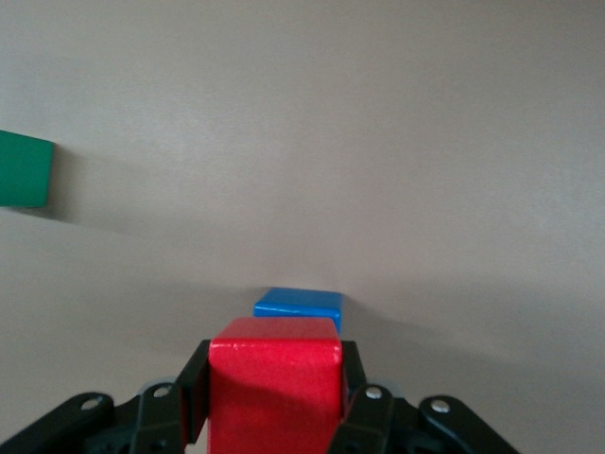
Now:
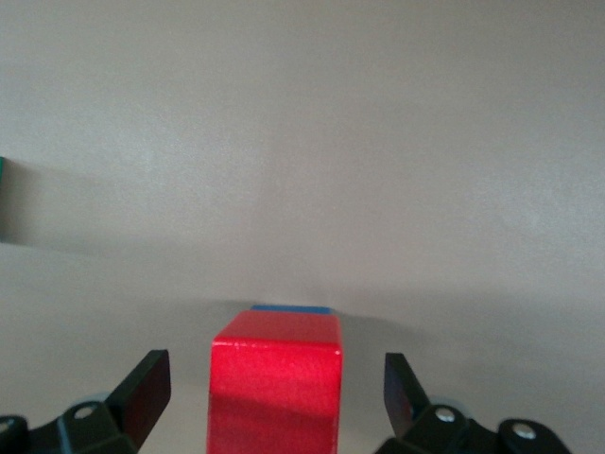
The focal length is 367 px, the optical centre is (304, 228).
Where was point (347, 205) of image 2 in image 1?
[363, 199]
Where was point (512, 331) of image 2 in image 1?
[513, 325]
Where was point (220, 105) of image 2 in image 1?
[249, 100]
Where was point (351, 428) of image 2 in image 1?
hidden
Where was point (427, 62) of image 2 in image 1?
[447, 65]
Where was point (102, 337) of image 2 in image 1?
[136, 308]
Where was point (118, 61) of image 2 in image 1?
[156, 57]
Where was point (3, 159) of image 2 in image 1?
[53, 144]
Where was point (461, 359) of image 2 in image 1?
[462, 348]
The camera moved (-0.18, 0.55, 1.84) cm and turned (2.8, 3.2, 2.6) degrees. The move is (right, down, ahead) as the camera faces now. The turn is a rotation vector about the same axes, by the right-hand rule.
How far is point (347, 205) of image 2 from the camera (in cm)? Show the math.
In image 1: (363, 199)
Lens distortion: small
Corrected for the turn = (363, 199) rotated by (-2.8, -3.2, -2.6) degrees = (341, 215)
Parallax in y = 215 - 205 = 10 px
Pixels from centre = 215 - 228 = -13 px
Depth = (focal length * move down - pixels from centre * move ahead) / parallax = (367 * 0.55 - (-13) * 1.84) / 10 = (201.85 - (-23.92)) / 10 = 225.77 / 10 = 22.6 cm
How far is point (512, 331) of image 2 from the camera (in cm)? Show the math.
In image 1: (513, 325)
Lens distortion: small
Corrected for the turn = (513, 325) rotated by (-2.8, -3.2, -2.6) degrees = (494, 332)
Parallax in x = 494 - 512 = -18 px
Pixels from centre = 494 - 304 = 190 px
Depth = (focal length * move right - pixels from centre * move ahead) / parallax = (367 * (-0.18) - 190 * 1.84) / (-18) = (-66.06 - 349.6) / (-18) = -415.66 / (-18) = 23.1 cm
